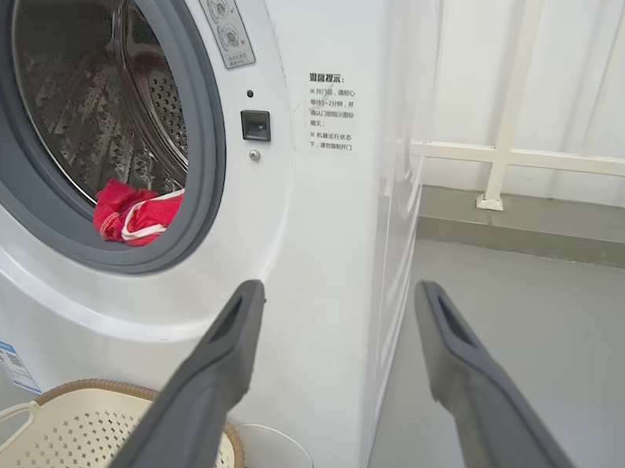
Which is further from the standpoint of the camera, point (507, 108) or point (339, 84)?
point (507, 108)

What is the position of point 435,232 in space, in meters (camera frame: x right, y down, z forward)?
(0.364, -0.003, 1.125)

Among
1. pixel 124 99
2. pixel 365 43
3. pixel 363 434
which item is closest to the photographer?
pixel 365 43

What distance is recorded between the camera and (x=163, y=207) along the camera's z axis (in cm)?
44.1

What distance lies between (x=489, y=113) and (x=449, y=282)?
51.7 cm

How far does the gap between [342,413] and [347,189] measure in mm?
238

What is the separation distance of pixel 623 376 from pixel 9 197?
38.22 inches

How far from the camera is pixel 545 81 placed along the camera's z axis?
1018mm

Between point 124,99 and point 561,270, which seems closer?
point 124,99

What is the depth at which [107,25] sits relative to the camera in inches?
26.05

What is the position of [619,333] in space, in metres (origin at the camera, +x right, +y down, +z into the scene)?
(0.639, 0.205, 0.745)

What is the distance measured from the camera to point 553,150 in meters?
1.076

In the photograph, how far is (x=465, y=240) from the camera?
43.27 inches

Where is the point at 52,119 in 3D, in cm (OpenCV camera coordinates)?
(-39.8, -17.5, 60.2)

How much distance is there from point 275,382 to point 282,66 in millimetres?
293

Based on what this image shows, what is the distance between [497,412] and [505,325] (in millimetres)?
824

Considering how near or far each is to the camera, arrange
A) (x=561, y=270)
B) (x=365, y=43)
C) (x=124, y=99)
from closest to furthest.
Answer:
(x=365, y=43)
(x=124, y=99)
(x=561, y=270)

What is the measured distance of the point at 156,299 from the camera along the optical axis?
41.9cm

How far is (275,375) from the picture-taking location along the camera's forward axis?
1.249ft

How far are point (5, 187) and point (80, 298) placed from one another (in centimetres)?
14.6

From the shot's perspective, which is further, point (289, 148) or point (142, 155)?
point (142, 155)

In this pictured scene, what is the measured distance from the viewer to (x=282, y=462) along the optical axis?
453 mm

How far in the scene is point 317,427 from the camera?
39.6 cm
